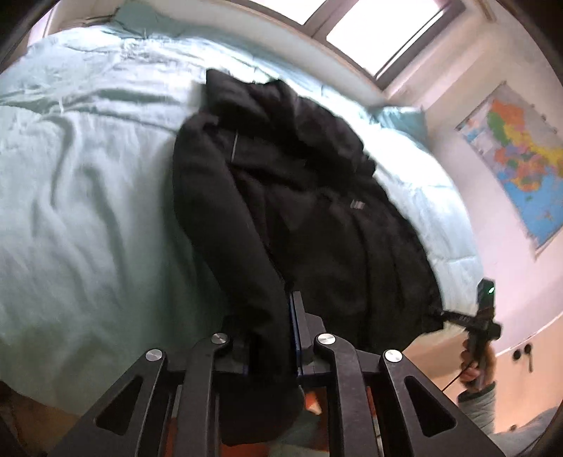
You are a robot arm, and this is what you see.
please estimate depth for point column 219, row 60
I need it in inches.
19.9
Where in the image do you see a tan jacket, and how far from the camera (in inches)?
No tan jacket visible.
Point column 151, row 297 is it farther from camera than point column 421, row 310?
No.
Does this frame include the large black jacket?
Yes.
